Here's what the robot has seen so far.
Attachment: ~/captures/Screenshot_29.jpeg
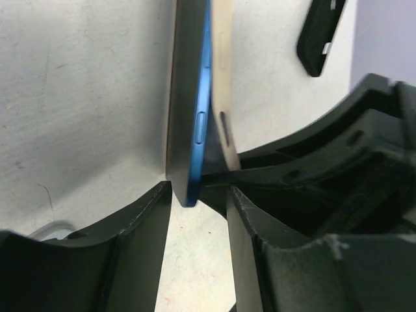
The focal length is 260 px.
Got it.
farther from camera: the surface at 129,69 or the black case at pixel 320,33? The black case at pixel 320,33.
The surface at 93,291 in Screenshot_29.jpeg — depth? 2.3 inches.
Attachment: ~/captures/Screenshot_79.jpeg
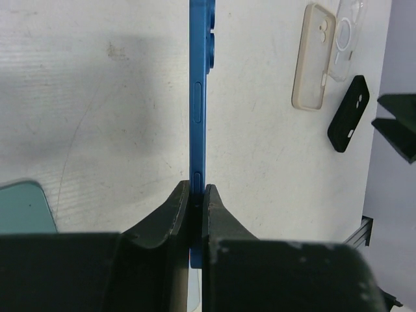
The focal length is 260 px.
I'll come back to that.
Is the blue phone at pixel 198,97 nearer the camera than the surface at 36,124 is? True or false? True.
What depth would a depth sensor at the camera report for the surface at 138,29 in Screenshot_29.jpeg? 6.7 inches.
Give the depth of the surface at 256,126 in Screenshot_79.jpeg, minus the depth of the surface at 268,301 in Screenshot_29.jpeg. 11.4 inches.
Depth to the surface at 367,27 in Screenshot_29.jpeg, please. 19.7 inches.
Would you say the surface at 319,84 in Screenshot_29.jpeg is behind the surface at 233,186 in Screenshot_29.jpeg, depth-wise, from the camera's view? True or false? True.
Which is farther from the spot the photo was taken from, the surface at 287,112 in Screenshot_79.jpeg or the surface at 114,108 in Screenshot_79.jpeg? The surface at 287,112 in Screenshot_79.jpeg.
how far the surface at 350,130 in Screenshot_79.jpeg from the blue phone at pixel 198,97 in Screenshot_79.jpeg 20.1 inches.
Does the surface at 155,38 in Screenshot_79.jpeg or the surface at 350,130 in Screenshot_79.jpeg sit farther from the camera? The surface at 350,130 in Screenshot_79.jpeg.
